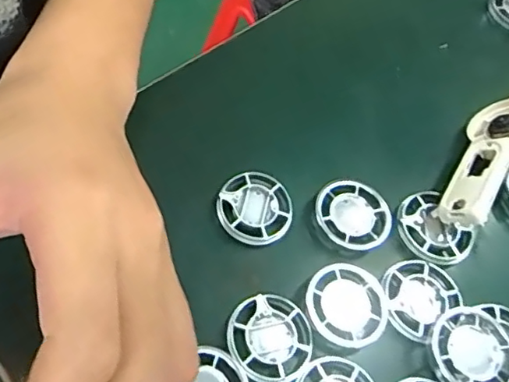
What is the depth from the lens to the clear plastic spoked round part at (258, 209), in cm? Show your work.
Edges: (215, 209), (292, 209)
Physical span across the line of sight: about 4.1 cm
Span in the image = 292 - 215 = 77 px
Focal length: about 570 px
Depth = focal length * physical span / span in the image = 570 * 4.1 / 77 = 30.4 cm
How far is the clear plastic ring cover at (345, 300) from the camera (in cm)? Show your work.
Edges: (345, 263), (345, 348)
Physical span across the line of sight: about 4.1 cm
Span in the image = 348 - 263 = 85 px
Depth = focal length * physical span / span in the image = 570 * 4.1 / 85 = 27.5 cm
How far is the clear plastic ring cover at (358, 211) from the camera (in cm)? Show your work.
Edges: (313, 214), (391, 214)
Physical span across the line of sight: about 4.1 cm
Span in the image = 391 - 313 = 78 px
Depth = focal length * physical span / span in the image = 570 * 4.1 / 78 = 30.0 cm
